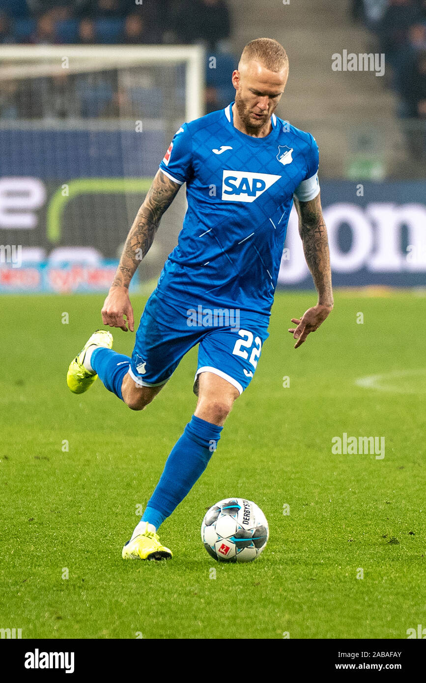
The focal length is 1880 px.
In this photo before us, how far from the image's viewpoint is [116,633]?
5.75 m

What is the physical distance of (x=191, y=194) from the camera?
8031mm

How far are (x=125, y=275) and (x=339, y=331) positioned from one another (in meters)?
16.6

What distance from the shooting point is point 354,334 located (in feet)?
77.8

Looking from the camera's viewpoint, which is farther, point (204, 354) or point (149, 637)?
point (204, 354)

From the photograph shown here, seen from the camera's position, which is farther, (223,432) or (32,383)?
(32,383)

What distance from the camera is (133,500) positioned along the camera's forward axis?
9.24m

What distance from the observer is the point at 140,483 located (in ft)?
32.5

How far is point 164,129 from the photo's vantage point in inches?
1177

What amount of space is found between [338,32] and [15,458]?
38.0 meters

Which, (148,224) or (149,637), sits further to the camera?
(148,224)

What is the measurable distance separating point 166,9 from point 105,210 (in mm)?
13426

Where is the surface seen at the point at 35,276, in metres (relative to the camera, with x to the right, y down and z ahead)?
(-2.97, -1.08, 31.39)

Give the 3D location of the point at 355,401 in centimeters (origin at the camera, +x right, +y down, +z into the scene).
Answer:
(115, 48, 1513)

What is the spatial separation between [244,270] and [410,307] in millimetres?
21004

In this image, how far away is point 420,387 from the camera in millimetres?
16453

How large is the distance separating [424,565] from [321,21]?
138 feet

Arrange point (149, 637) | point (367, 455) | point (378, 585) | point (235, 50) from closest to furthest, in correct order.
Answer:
point (149, 637)
point (378, 585)
point (367, 455)
point (235, 50)

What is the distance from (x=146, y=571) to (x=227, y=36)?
35531mm

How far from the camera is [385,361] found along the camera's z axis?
64.2ft

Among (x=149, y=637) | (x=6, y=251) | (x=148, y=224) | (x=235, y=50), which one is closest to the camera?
(x=149, y=637)

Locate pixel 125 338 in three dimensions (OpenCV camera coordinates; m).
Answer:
(-1.06, -0.04, 22.64)

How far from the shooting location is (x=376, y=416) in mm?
13883
